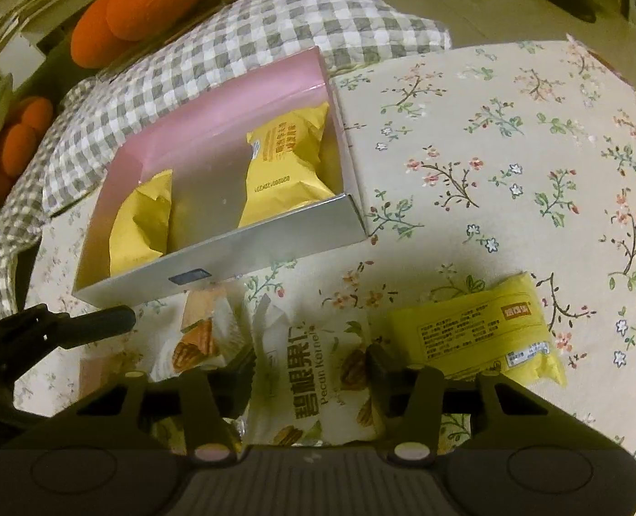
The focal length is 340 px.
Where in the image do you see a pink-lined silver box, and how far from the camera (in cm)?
[223,257], 20.7 cm

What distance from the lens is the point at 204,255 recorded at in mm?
202

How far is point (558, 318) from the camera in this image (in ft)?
0.48

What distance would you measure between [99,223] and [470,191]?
12.65 inches

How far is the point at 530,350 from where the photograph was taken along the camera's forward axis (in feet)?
0.40

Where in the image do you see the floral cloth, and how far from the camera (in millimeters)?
[519,148], 201 millimeters

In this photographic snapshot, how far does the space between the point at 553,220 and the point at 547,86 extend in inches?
5.92

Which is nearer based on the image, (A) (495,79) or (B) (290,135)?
(B) (290,135)

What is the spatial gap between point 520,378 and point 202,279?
202 millimetres

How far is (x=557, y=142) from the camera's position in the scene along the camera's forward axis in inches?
7.57

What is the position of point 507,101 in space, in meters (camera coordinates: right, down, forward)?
(0.155, -0.130, 0.224)

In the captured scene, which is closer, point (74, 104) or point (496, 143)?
point (496, 143)

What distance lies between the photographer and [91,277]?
0.839 feet

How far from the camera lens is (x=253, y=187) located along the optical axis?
0.658 feet

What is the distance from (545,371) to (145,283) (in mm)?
253

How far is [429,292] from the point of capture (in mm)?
178

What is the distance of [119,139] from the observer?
356mm

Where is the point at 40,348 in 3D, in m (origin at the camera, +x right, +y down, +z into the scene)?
(-0.160, 0.050, 0.141)

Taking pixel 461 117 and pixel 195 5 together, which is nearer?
pixel 461 117
